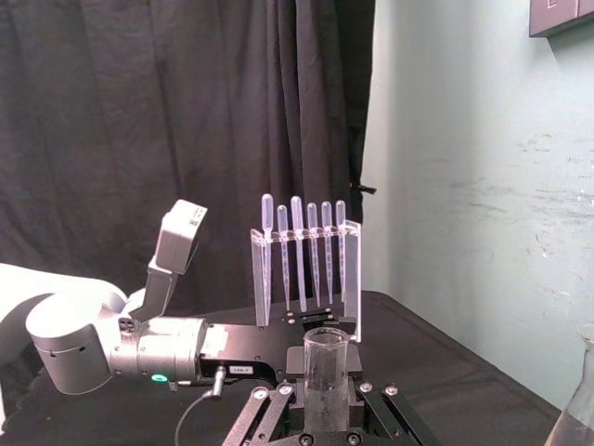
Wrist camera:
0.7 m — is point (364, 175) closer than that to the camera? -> no
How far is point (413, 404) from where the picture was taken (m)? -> 0.447
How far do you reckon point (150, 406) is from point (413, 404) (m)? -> 0.334
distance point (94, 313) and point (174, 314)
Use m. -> 0.983
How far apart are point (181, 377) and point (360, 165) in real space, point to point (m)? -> 1.011
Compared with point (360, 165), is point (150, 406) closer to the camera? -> yes
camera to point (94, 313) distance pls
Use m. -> 0.326
